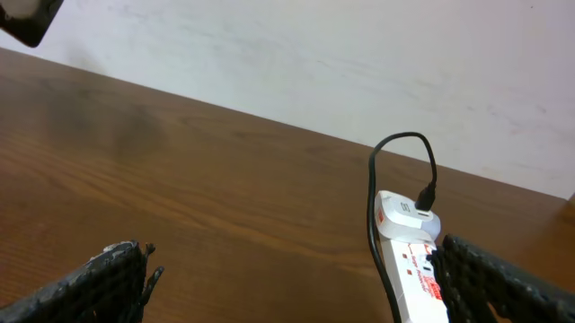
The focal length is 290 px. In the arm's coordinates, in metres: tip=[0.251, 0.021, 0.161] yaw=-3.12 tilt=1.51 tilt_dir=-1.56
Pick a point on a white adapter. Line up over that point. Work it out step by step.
White adapter: pixel (408, 225)
Going straight down, the gripper lands: below the picture
Error right in the picture ≈ 0.163 m
Error up in the picture ≈ 0.189 m
Picture right, in the arm's axes = (cos(yaw), sin(yaw)) = (cos(-3.12), sin(-3.12)) = (-1.000, -0.022)
Picture up, in the arm's axes = (-sin(yaw), cos(yaw)) = (0.022, -1.000)
Move = error right × picture right + error up × picture up = 0.163 × (-1.000, -0.022) + 0.189 × (0.022, -1.000) = (-0.159, -0.193) m
Goal = tip + move = (0.251, 0.021) + (-0.159, -0.193) = (0.092, -0.172) m
Distance to move = √((-0.159)² + (-0.193)²) = 0.250 m
Lined up to begin with (within 0.02 m)? 0.250 ≥ 0.02, so no
